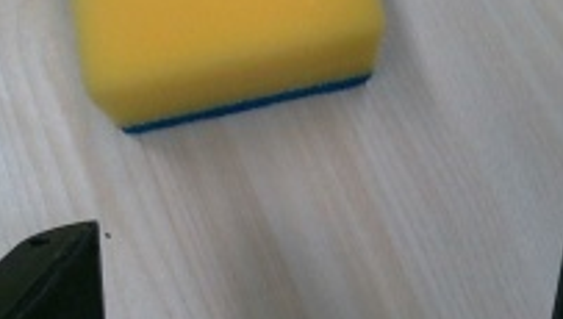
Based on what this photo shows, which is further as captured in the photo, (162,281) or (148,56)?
(162,281)

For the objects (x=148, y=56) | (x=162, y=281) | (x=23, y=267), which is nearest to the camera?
(x=23, y=267)

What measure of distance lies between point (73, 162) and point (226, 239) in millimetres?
47

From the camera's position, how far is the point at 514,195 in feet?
0.526

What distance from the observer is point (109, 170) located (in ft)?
0.537

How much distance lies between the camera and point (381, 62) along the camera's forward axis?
6.68 inches

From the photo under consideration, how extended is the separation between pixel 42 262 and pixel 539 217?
128mm

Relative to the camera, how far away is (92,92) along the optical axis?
13.7 cm

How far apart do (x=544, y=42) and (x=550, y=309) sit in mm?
72

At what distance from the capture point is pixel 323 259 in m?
0.157

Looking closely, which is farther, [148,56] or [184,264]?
[184,264]

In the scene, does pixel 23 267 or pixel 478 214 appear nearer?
pixel 23 267

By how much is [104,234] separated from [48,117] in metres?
0.037

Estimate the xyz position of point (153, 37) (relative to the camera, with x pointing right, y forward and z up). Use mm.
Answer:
(-28, 136, 27)

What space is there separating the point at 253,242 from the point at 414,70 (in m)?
0.065

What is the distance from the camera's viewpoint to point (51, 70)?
0.561 feet

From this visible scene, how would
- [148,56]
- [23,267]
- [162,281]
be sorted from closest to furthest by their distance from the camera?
[23,267] → [148,56] → [162,281]

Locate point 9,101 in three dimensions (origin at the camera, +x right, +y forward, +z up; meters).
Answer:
(-0.076, 0.169, 0.016)

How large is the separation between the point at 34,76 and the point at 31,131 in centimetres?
1.6

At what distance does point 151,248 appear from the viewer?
0.159m

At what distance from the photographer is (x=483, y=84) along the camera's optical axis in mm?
168

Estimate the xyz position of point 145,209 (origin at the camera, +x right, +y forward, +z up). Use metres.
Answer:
(-0.037, 0.161, -0.014)

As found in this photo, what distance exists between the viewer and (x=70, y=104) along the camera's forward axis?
6.63 inches
